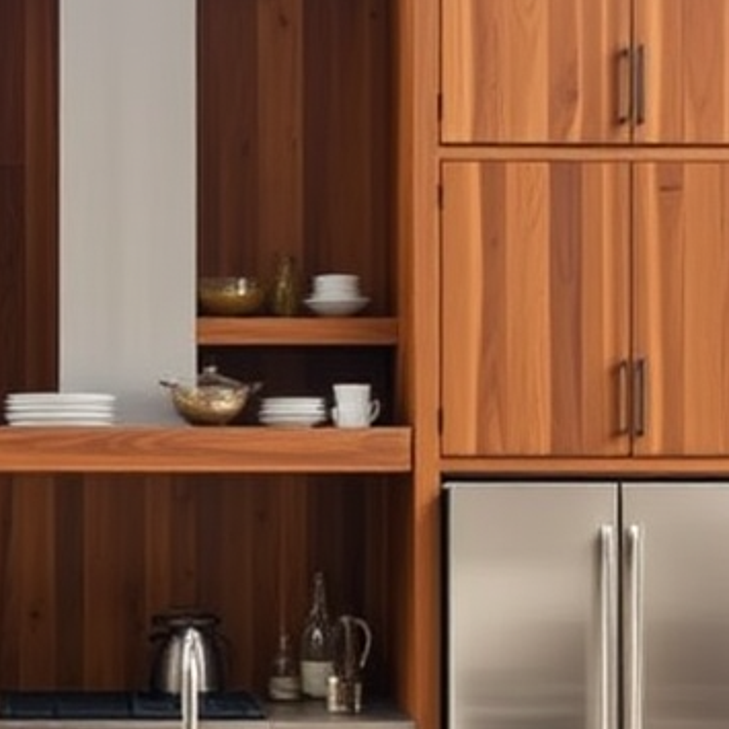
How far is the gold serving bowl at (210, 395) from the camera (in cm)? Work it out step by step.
Opposite edges: (168, 396), (257, 396)
Physical size ≈ 23.1 cm
Size in the image = 257 - 168 = 89 px
Focal length ≈ 2800 px
Depth = focal length · physical size / size in the image = 2800 · 23.1 / 89 = 726.7 cm
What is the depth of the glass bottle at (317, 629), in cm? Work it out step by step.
Opposite edges: (316, 572), (316, 702)
Physical size ≈ 35.4 cm
Size in the image = 702 - 572 = 130 px
Depth = focal length · physical size / size in the image = 2800 · 35.4 / 130 = 762.5 cm
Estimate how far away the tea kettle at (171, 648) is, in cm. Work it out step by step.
Opposite edges: (206, 612), (206, 710)
Physical size ≈ 26.7 cm
Size in the image = 710 - 612 = 98 px
Depth = focal length · physical size / size in the image = 2800 · 26.7 / 98 = 762.9 cm
